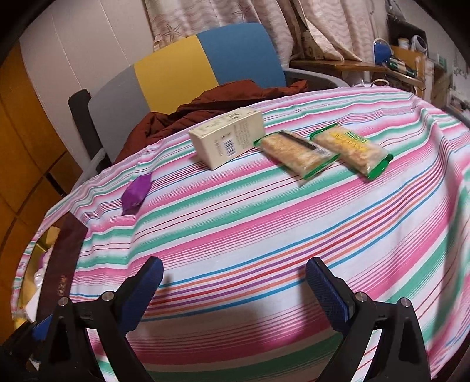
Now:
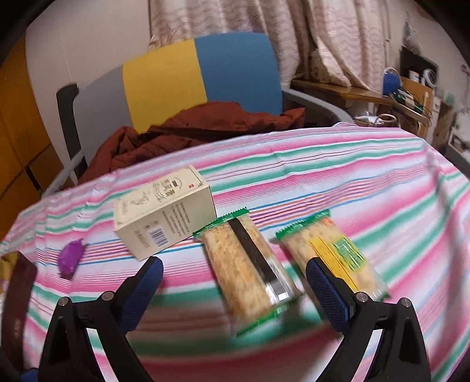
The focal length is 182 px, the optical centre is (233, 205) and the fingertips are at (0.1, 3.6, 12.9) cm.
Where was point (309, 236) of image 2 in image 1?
[329, 132]
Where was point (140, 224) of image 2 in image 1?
[219, 134]
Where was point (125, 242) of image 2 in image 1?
[203, 154]
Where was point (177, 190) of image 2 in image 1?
[240, 115]
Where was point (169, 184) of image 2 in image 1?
[232, 115]
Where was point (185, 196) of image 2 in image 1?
[248, 116]
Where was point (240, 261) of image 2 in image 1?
[292, 145]
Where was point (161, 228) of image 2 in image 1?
[231, 140]
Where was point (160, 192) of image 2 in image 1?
[228, 118]
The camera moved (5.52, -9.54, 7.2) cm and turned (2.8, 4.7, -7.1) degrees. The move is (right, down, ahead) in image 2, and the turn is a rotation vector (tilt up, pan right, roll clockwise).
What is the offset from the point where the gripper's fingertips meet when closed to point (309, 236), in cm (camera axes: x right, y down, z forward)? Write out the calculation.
In image 1: (329, 132)
Lens distortion: too large to triangulate
Depth ~ 14.1 cm
Right of the camera ~ 6.3 cm
Down from the camera ~ 2.5 cm
Offset = (right, down, depth) - fingertips = (6.3, 2.5, 14.1) - (0.1, 3.6, 12.9) = (6.2, -1.1, 1.2) cm
Would closing now pinch that exact spot? no
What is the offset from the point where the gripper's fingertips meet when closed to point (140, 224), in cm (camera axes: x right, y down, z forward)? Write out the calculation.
In image 1: (219, 134)
Lens distortion: too large to triangulate
Depth ~ 14.0 cm
Right of the camera ~ -8.0 cm
Down from the camera ~ 1.6 cm
Offset = (right, down, depth) - fingertips = (-8.0, 1.6, 14.0) - (0.1, 3.6, 12.9) = (-8.1, -2.0, 1.1) cm
Would closing now pinch that exact spot? no
